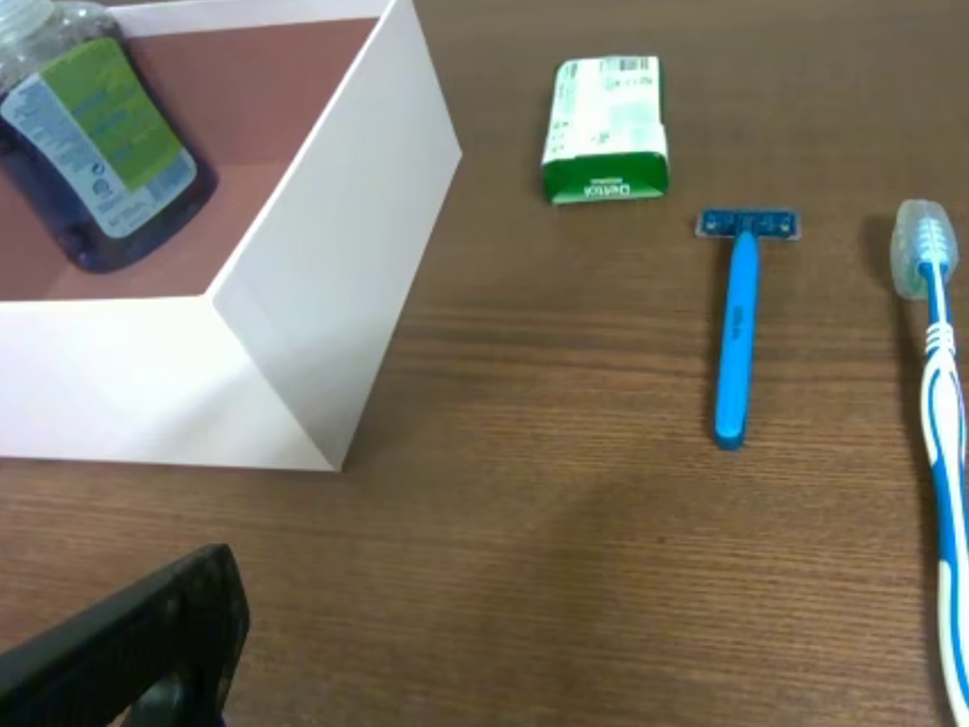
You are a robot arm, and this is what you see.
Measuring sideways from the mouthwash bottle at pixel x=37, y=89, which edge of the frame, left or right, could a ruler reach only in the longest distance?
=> right
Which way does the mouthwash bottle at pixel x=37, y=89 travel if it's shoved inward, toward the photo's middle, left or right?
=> right
